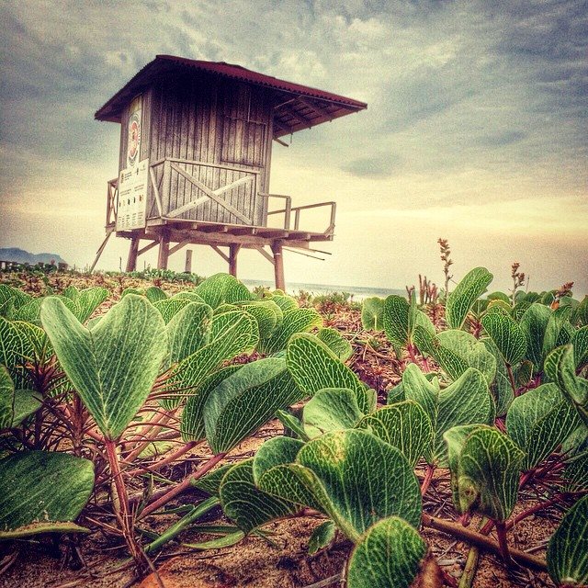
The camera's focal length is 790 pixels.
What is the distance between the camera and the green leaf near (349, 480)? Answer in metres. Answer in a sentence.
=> Its depth is about 0.392m.
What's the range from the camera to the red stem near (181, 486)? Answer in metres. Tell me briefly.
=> About 0.415m.
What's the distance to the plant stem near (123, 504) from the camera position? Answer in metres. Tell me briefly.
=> 0.409m or so.
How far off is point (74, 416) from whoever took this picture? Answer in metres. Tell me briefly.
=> Looks like 0.413m.
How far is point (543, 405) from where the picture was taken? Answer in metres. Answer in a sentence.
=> It's 0.411m away.
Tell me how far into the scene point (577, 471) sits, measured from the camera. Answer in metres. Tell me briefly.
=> 0.407m, roughly.
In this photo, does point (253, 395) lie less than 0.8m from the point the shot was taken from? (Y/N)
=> Y
